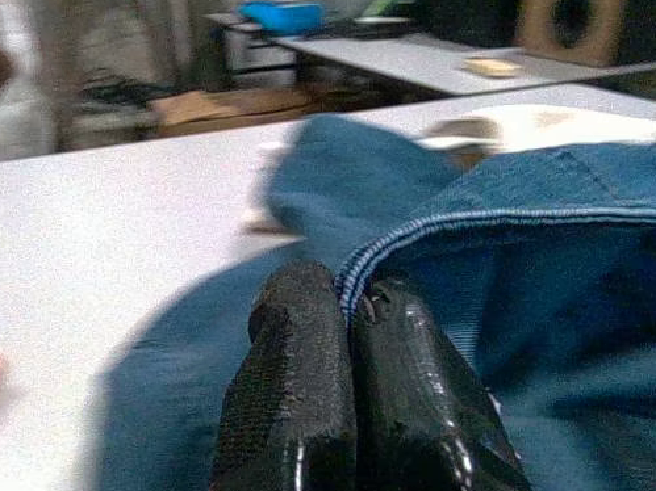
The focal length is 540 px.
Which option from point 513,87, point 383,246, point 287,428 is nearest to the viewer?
point 287,428

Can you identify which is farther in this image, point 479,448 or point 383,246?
point 383,246

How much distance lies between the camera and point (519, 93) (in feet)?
2.71

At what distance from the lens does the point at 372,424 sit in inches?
2.47

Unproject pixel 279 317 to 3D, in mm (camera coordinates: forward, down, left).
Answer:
(74, 10, 7)

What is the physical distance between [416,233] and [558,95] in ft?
2.70

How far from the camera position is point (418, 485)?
5.8cm

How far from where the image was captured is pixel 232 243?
0.39 metres

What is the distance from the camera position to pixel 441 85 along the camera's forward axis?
36.06 inches

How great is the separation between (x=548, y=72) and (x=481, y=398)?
103.3 centimetres

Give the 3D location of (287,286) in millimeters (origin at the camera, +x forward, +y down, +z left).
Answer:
(81, 6, 6)

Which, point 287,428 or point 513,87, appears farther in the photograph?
point 513,87

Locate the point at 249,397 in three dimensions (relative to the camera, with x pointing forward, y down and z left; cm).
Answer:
(6.3, 1.8, 1.0)

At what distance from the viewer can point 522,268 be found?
0.371 ft

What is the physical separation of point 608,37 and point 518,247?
1.05m

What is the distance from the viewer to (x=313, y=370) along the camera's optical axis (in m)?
0.06

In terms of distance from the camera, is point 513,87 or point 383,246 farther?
point 513,87

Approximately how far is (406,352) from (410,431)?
11mm

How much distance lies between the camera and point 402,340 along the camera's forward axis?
7.0 cm

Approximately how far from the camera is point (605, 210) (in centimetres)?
10.8

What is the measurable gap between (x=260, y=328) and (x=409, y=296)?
22mm

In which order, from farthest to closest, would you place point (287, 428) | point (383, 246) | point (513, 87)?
1. point (513, 87)
2. point (383, 246)
3. point (287, 428)
